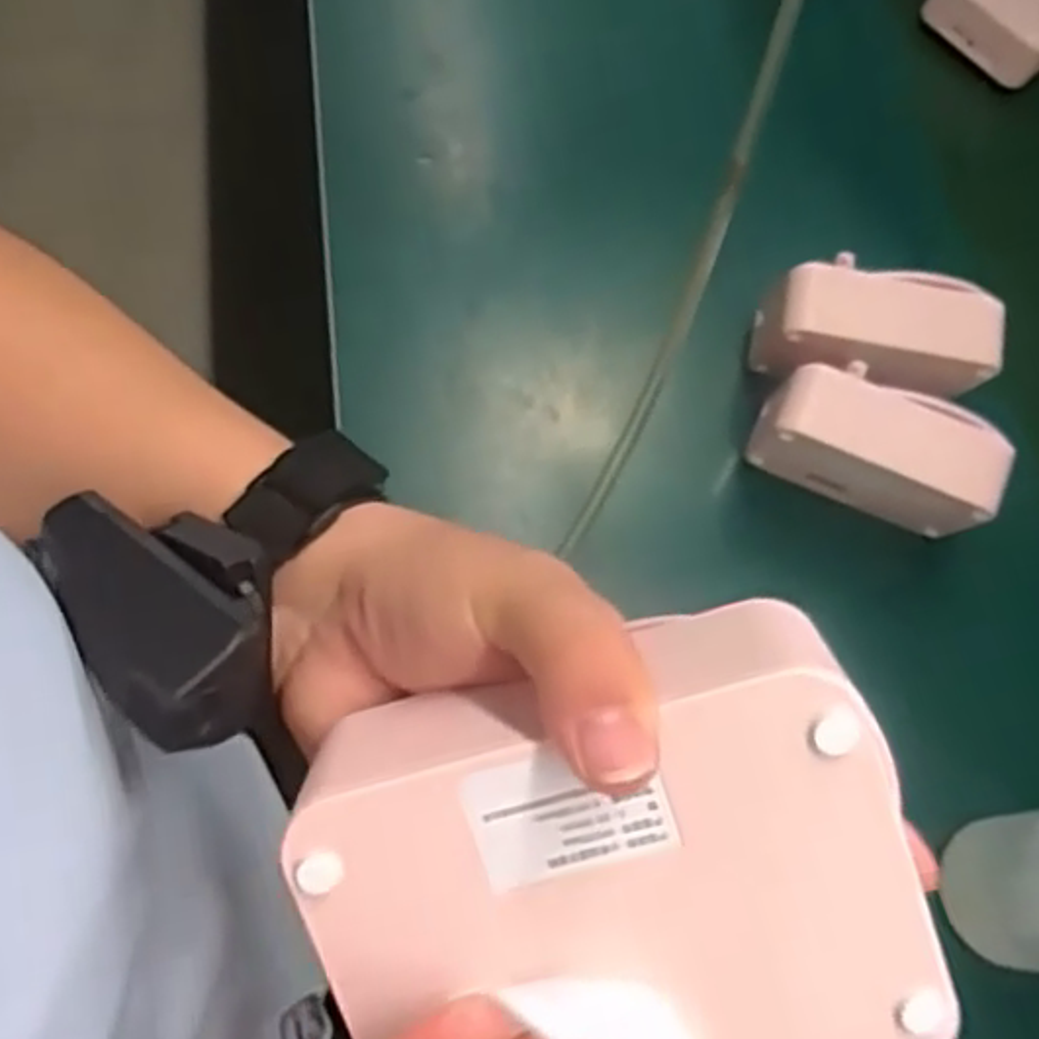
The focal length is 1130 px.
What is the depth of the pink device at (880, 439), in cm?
66.0
